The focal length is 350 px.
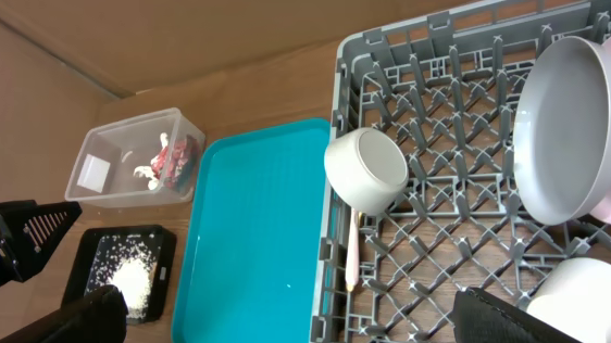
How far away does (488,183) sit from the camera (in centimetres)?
47.6

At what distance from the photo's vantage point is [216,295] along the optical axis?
604mm

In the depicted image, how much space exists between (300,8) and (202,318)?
23.33 inches

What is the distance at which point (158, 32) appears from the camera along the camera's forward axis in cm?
77.7

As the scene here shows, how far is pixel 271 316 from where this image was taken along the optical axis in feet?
1.788

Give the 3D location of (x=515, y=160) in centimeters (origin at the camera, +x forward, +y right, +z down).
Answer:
(42.1, 24.5, -1.3)

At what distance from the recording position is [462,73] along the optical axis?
54.7 centimetres

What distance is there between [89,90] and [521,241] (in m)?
1.155

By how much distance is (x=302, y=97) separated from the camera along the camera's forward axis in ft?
2.300

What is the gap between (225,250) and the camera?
63.5cm

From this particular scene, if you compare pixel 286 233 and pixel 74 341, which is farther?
pixel 286 233

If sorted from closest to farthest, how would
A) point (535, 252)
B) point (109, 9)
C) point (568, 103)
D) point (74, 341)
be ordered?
point (74, 341) → point (568, 103) → point (535, 252) → point (109, 9)

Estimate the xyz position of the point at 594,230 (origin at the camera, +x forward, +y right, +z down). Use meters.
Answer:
(0.392, 0.312, 0.064)

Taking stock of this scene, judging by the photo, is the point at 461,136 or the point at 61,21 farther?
the point at 61,21

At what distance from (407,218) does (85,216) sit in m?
0.804

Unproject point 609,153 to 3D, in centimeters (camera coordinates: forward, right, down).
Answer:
(28.6, 23.8, -1.4)

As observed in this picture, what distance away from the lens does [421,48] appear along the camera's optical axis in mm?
562

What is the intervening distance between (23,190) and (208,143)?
0.538 meters

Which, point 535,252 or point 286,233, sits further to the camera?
point 286,233

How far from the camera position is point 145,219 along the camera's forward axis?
2.523ft

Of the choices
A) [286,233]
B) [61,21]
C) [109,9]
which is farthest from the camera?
[61,21]

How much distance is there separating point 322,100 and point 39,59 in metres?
0.819

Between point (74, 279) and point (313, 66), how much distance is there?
69.8cm
